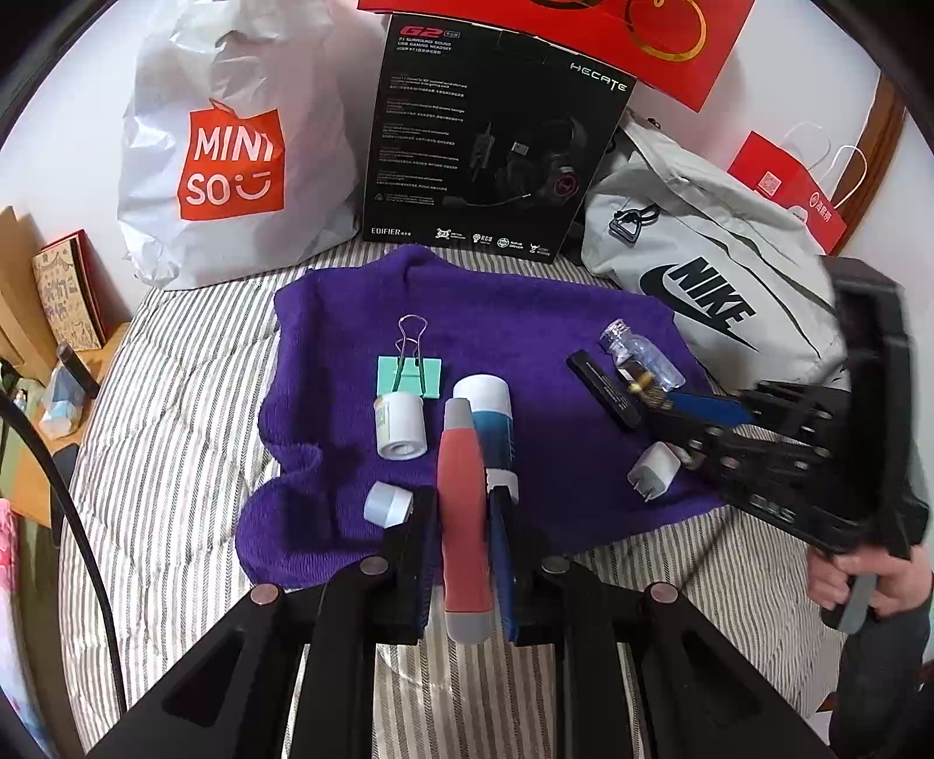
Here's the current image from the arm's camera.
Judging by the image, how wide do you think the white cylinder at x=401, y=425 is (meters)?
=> Approx. 0.028 m.
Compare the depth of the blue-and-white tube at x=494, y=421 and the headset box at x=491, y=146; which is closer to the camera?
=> The blue-and-white tube.
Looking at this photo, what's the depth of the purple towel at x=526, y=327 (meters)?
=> Approx. 0.295 m.
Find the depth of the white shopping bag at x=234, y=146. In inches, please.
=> Approx. 5.9 in.
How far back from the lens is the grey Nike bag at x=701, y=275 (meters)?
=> Approx. 0.280 m.
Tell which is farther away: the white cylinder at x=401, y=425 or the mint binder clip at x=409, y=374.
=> The mint binder clip.
